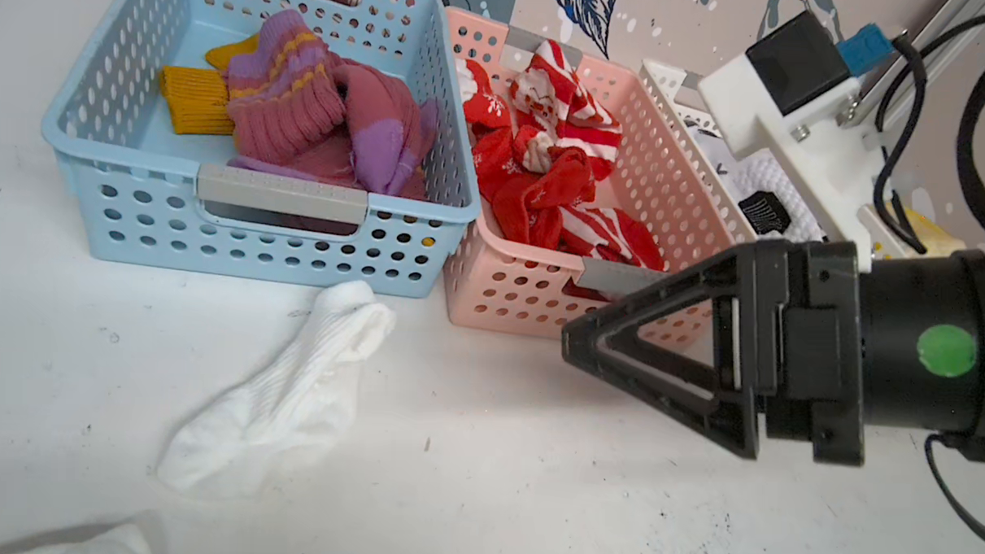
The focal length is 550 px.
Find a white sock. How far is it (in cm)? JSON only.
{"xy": [286, 413], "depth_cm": 26.6}
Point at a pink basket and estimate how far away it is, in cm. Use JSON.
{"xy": [508, 278], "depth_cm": 33.3}
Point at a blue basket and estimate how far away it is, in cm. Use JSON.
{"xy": [172, 210], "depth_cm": 27.9}
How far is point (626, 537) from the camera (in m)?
0.32
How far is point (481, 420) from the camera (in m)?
0.33
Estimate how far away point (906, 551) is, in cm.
39.1
